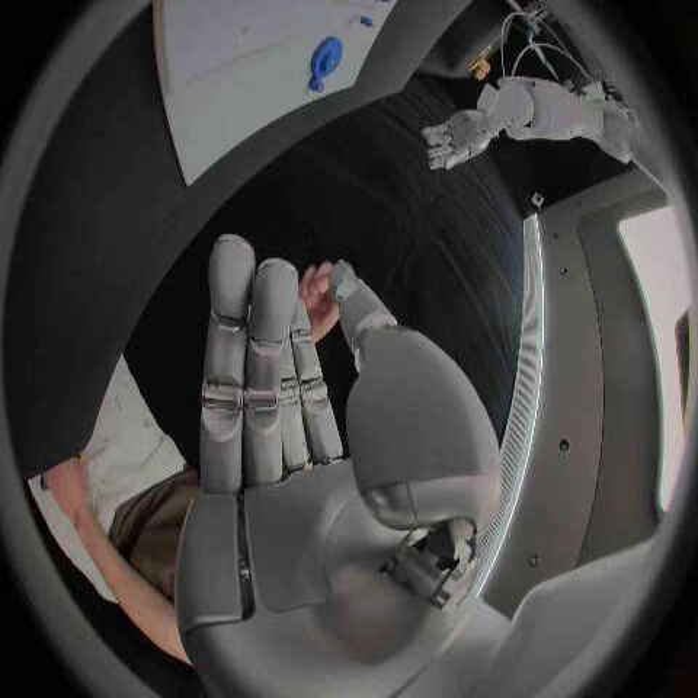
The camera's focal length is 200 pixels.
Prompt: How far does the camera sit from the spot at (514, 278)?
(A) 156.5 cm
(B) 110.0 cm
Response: (A) 156.5 cm

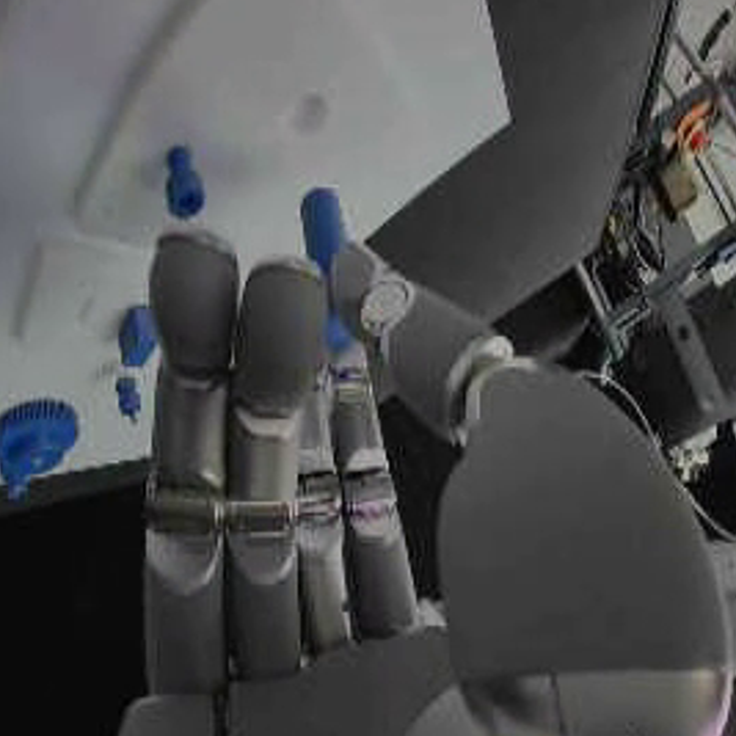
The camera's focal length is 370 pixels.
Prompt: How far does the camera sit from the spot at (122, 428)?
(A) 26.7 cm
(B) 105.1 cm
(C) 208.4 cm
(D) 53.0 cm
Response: (A) 26.7 cm

